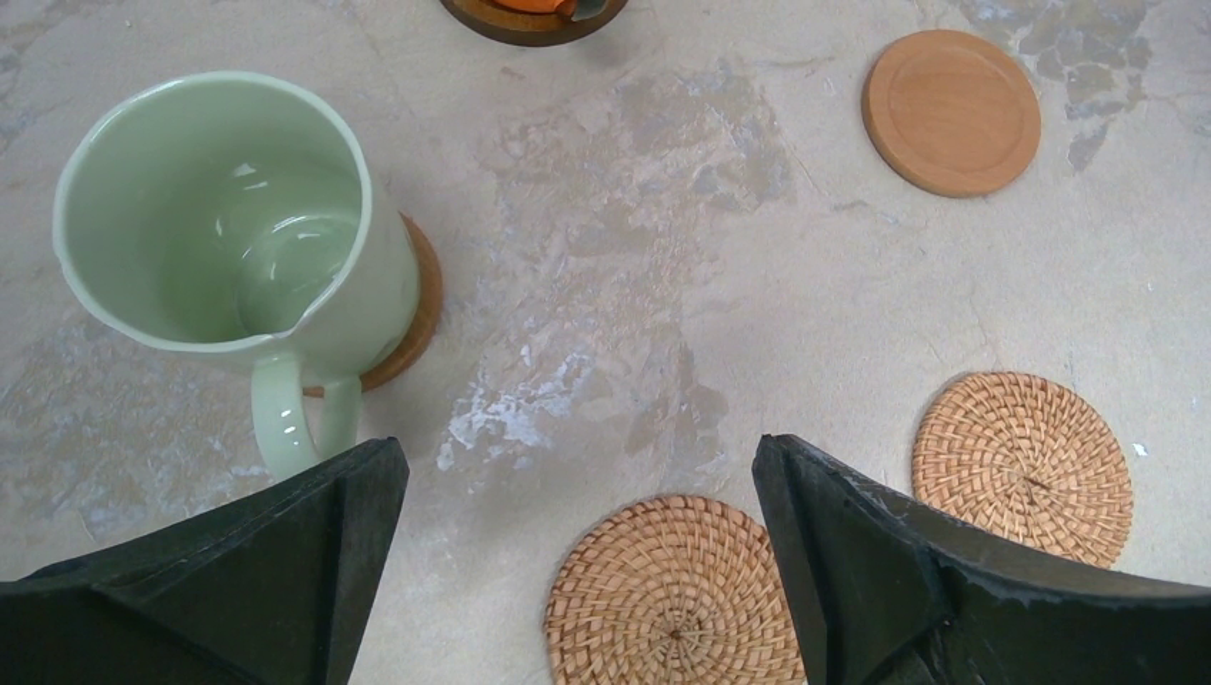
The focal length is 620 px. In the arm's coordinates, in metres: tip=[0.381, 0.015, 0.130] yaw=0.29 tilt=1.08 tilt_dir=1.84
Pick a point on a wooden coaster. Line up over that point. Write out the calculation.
Wooden coaster: at (951, 117)
Spot straight below the gripper: (583, 475)
Error right in the picture: about 0.180 m
Error up in the picture: about 0.173 m
Picture right, in the arm's axes = (cos(yaw), sin(yaw)) = (cos(0.29), sin(0.29)) = (0.958, 0.286)
Picture up, in the arm's axes = (-sin(yaw), cos(yaw)) = (-0.286, 0.958)
Move = error right * picture right + error up * picture up = 0.180 * (0.958, 0.286) + 0.173 * (-0.286, 0.958) = (0.123, 0.217) m
Target = tip + move = (0.381, 0.015) + (0.123, 0.217) = (0.504, 0.232) m
Distance to move = sqrt(0.123^2 + 0.217^2) = 0.249 m
Lined up already (within 0.02 m)? 0.249 >= 0.02, so no
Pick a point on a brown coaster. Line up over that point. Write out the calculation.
Brown coaster: at (421, 328)
Spot straight below the gripper: (583, 475)
Error right in the picture: about -0.070 m
Error up in the picture: about 0.060 m
Picture right, in the arm's axes = (cos(yaw), sin(yaw)) = (cos(0.29), sin(0.29)) = (0.958, 0.286)
Picture up, in the arm's axes = (-sin(yaw), cos(yaw)) = (-0.286, 0.958)
Move = error right * picture right + error up * picture up = -0.070 * (0.958, 0.286) + 0.060 * (-0.286, 0.958) = (-0.084, 0.037) m
Target = tip + move = (0.381, 0.015) + (-0.084, 0.037) = (0.297, 0.052) m
Distance to move = sqrt((-0.084)^2 + 0.037^2) = 0.092 m
Lined up already (within 0.02 m)? 0.092 >= 0.02, so no
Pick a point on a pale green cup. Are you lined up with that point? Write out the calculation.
Pale green cup: at (233, 249)
Spot straight below the gripper: (583, 475)
Error right in the picture: about -0.139 m
Error up in the picture: about 0.084 m
Picture right, in the arm's axes = (cos(yaw), sin(yaw)) = (cos(0.29), sin(0.29)) = (0.958, 0.286)
Picture up, in the arm's axes = (-sin(yaw), cos(yaw)) = (-0.286, 0.958)
Move = error right * picture right + error up * picture up = -0.139 * (0.958, 0.286) + 0.084 * (-0.286, 0.958) = (-0.157, 0.041) m
Target = tip + move = (0.381, 0.015) + (-0.157, 0.041) = (0.224, 0.056) m
Distance to move = sqrt((-0.157)^2 + 0.041^2) = 0.162 m
Lined up (within 0.02 m)? 0.162 >= 0.02, so no
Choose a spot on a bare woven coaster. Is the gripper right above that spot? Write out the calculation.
Bare woven coaster: at (1020, 464)
Spot straight below the gripper: (583, 475)
Error right in the picture: about 0.192 m
Error up in the picture: about 0.004 m
Picture right, in the arm's axes = (cos(yaw), sin(yaw)) = (cos(0.29), sin(0.29)) = (0.958, 0.286)
Picture up, in the arm's axes = (-sin(yaw), cos(yaw)) = (-0.286, 0.958)
Move = error right * picture right + error up * picture up = 0.192 * (0.958, 0.286) + 0.004 * (-0.286, 0.958) = (0.183, 0.059) m
Target = tip + move = (0.381, 0.015) + (0.183, 0.059) = (0.564, 0.074) m
Distance to move = sqrt(0.183^2 + 0.059^2) = 0.192 m
Lined up (within 0.02 m)? 0.192 >= 0.02, so no
